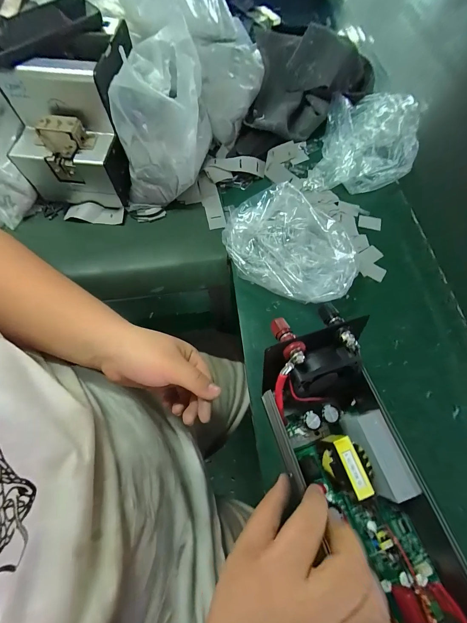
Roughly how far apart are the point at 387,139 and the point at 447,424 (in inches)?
15.28

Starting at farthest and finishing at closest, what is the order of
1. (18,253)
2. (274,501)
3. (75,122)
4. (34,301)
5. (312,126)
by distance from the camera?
(312,126), (75,122), (18,253), (34,301), (274,501)

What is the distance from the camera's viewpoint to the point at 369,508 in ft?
0.873

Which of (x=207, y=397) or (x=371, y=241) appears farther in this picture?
(x=371, y=241)

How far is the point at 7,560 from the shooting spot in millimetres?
171

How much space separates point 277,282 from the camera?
0.354 metres

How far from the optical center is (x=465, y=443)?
294mm

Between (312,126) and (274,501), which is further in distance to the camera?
(312,126)

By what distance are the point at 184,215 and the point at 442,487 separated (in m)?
0.443

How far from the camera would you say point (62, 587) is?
0.194 m

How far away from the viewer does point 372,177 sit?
41.4 centimetres

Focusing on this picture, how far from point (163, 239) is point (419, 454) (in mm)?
403

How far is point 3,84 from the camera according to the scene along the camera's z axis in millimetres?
324

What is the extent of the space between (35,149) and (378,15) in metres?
1.676

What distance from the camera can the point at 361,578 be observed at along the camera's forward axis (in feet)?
0.539

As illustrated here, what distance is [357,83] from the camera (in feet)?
1.706

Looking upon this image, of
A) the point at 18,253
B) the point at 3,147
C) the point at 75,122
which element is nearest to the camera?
the point at 18,253

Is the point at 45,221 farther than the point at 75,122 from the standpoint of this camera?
Yes

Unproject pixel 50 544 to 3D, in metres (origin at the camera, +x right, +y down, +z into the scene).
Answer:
(-0.132, 0.168, 0.199)

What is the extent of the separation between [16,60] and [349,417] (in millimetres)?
529

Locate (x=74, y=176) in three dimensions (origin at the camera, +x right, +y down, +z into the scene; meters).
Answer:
(-0.211, -0.179, 0.366)

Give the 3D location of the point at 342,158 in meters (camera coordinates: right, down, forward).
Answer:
(0.166, -0.232, 0.420)

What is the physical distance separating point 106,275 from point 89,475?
24.8cm
